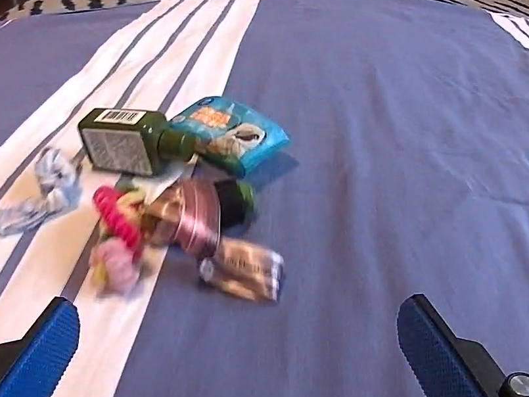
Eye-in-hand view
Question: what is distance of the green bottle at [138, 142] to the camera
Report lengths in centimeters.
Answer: 25.4 centimeters, roughly.

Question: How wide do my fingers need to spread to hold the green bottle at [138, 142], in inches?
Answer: It measures about 1.8 inches.

